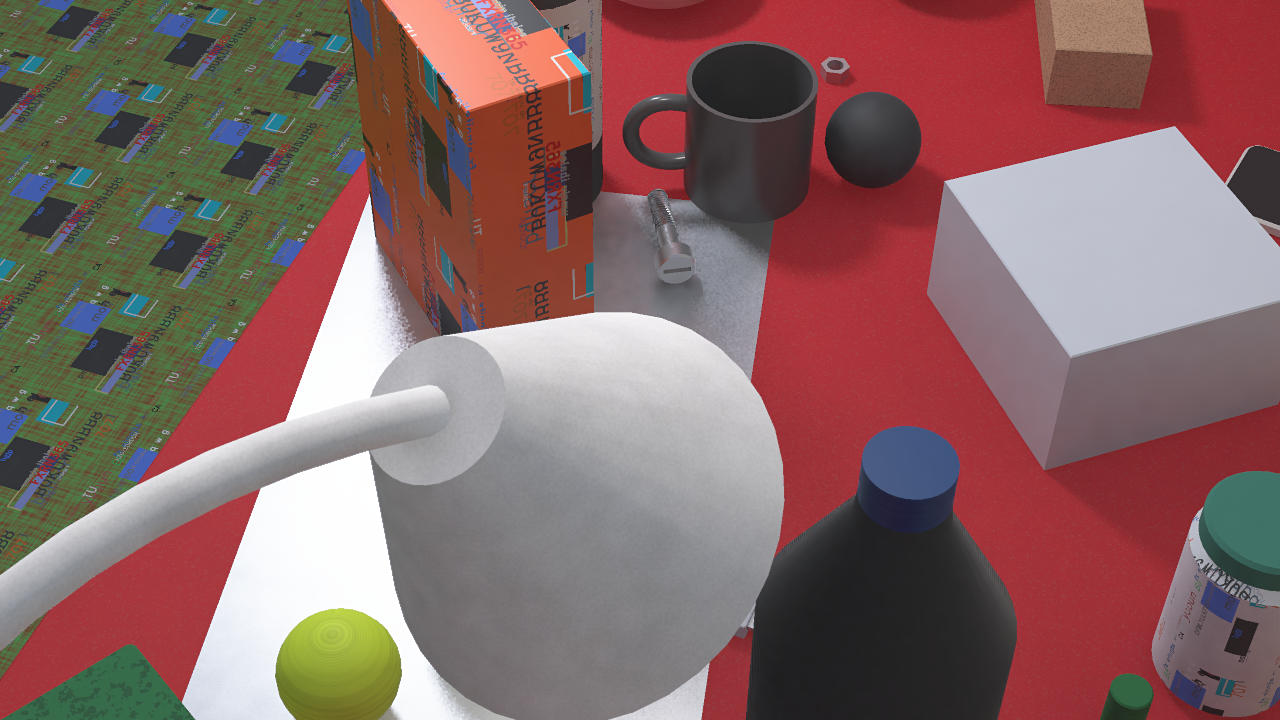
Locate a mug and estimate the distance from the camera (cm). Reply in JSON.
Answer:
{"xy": [735, 149], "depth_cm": 110.1}

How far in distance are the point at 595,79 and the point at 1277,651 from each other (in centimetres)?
47.8

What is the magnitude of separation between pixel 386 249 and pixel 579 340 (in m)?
0.604

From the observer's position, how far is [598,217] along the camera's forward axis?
44.96 inches

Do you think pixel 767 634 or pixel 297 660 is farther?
pixel 297 660

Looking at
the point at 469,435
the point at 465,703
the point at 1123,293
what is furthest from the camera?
the point at 1123,293

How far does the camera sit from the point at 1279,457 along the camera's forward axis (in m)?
1.016

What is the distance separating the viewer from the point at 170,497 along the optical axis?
1.428 feet

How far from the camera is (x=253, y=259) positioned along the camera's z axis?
240.0 centimetres

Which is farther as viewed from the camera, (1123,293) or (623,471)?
(1123,293)

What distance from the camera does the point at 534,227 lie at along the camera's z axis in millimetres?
962

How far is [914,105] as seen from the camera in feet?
3.996

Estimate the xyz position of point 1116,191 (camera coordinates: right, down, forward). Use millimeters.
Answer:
(253, -89, 1033)

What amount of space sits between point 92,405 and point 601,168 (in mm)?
1246

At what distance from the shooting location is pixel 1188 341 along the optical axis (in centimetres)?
97.2

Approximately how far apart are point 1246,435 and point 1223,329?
0.080 metres

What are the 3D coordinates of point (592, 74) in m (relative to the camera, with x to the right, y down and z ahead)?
(-0.026, -0.159, 1.085)

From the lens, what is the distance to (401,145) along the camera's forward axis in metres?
1.009
